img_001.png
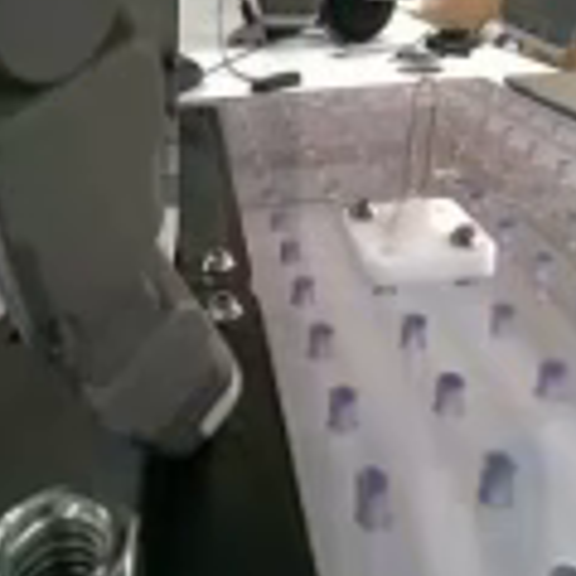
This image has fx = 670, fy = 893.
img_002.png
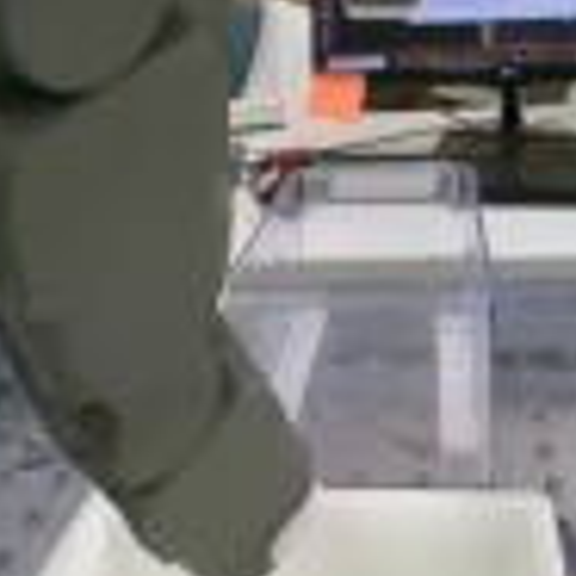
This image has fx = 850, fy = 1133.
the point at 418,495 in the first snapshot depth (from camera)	5 inches
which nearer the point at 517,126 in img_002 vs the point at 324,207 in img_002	the point at 324,207 in img_002
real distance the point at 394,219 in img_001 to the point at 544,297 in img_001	2 inches
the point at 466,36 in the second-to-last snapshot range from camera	36 inches
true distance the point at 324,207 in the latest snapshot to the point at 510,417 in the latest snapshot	6 inches
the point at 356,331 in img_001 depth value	7 inches
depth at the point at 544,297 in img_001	7 inches
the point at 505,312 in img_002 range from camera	18 inches
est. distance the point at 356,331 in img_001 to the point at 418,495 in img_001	2 inches
